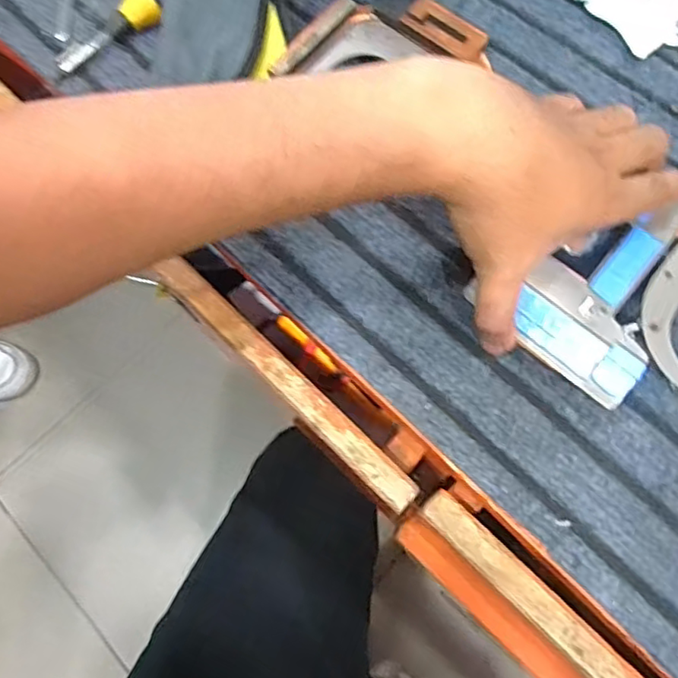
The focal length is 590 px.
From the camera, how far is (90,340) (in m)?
1.149

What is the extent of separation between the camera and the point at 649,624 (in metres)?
0.283

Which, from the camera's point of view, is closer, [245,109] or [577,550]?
[245,109]

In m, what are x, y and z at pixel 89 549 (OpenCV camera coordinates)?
(-0.424, 0.355, 1.053)

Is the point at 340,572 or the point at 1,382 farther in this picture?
the point at 1,382

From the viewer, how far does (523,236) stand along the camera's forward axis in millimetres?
259

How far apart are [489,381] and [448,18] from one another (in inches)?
8.86

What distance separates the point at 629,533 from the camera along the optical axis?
294 millimetres

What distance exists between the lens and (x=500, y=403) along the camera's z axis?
12.52 inches

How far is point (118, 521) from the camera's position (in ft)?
3.490

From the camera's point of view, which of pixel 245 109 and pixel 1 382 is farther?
pixel 1 382

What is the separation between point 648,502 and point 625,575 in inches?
1.47

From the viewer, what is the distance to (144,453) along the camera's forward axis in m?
1.085

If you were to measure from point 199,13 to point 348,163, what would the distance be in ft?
0.757

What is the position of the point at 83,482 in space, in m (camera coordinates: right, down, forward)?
(-0.455, 0.251, 1.094)

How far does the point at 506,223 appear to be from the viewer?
25.1 cm

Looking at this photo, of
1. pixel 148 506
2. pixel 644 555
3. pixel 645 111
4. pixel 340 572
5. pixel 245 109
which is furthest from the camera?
pixel 148 506

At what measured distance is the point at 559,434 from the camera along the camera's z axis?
0.311 metres

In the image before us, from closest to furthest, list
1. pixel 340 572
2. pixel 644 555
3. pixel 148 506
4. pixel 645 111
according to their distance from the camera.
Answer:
pixel 644 555
pixel 645 111
pixel 340 572
pixel 148 506

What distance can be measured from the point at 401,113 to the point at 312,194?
47mm

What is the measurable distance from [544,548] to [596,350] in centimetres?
10.3

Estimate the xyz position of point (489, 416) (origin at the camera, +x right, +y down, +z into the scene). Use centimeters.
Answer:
(8.1, 4.0, 31.6)

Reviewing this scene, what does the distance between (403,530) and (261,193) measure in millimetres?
369
